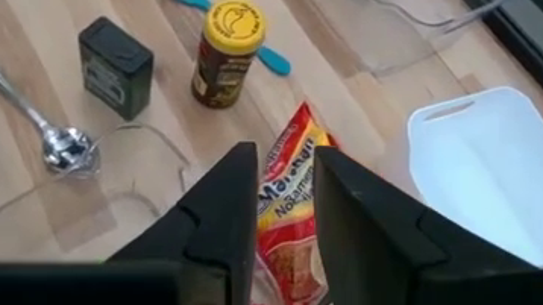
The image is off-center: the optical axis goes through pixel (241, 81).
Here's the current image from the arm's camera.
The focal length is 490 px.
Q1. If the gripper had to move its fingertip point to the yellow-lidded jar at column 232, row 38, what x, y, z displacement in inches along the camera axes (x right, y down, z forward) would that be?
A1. [-0.7, -2.0, 10.8]

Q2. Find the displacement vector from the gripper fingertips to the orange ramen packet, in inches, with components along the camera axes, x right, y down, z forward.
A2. [1.0, 4.2, 10.5]

